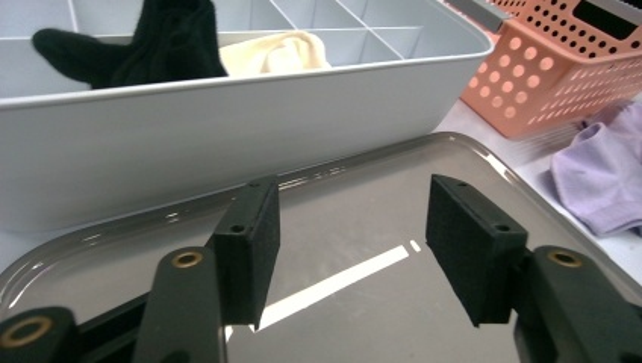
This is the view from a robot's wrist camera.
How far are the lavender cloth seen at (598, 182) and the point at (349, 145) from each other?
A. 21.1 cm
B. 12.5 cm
A
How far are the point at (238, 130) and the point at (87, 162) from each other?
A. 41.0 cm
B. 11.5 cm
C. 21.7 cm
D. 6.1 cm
D
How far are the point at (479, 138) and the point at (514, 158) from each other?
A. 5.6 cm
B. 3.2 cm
B
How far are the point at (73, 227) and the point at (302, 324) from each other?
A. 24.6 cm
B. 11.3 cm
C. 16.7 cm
B
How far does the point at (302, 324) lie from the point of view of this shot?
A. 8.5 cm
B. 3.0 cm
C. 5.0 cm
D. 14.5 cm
D
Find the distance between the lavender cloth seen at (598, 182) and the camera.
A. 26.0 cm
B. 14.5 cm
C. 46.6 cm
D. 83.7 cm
A
